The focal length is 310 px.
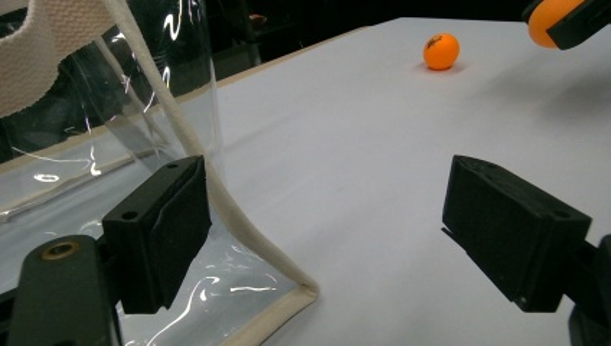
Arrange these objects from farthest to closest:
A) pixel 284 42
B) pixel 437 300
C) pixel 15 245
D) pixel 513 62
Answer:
pixel 284 42
pixel 513 62
pixel 15 245
pixel 437 300

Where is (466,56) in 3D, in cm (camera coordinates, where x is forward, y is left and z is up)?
(42.0, -21.7, 15.7)

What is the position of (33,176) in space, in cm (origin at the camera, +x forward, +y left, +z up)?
(28.2, 24.7, -0.3)

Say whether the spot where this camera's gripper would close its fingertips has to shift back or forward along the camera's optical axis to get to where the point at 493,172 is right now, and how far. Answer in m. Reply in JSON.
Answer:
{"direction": "back", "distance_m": 0.028}

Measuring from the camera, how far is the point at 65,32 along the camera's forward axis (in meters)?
0.129

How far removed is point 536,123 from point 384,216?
0.580 ft

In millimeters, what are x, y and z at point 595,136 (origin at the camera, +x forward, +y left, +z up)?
(242, -226, 29)

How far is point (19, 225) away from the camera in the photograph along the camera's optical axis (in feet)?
0.821

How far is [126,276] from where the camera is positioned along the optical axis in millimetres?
70

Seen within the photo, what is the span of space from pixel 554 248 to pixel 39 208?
347 millimetres

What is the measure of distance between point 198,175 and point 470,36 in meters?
0.542

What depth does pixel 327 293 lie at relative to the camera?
0.165 meters

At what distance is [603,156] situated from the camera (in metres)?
0.221

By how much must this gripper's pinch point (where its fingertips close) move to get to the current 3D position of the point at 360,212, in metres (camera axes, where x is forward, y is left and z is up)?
(0.096, -0.027, -0.019)

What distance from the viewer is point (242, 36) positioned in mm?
1860

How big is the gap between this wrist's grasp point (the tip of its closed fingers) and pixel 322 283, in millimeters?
77

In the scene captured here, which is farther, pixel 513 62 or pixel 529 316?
pixel 513 62

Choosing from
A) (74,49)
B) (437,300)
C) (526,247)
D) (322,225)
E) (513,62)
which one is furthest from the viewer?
(513,62)

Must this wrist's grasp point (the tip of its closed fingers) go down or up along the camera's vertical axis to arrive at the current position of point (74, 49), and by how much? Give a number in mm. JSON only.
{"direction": "up", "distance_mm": 60}

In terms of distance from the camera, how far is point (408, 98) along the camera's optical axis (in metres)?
0.339

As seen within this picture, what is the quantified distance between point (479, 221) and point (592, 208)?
15.9 cm

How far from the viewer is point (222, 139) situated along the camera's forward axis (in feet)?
1.058

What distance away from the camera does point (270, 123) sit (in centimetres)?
33.6

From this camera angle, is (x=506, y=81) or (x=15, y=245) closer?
(x=15, y=245)

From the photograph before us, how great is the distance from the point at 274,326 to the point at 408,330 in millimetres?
62

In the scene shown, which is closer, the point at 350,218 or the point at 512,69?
the point at 350,218
